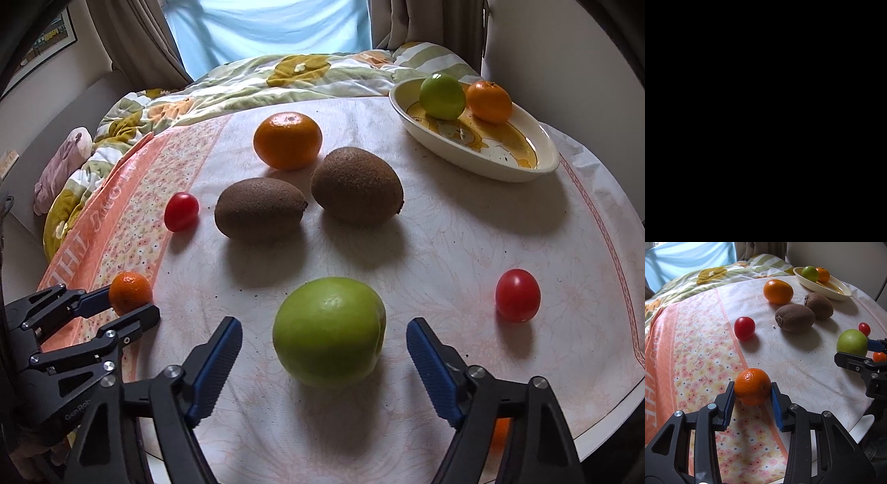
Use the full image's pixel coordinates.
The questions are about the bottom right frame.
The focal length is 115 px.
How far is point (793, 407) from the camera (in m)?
0.073
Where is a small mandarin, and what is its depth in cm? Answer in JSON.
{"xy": [752, 386], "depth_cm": 9.5}
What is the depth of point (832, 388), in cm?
11.7
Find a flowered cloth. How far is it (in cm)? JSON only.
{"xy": [694, 357], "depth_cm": 15.0}
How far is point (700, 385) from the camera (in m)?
0.129
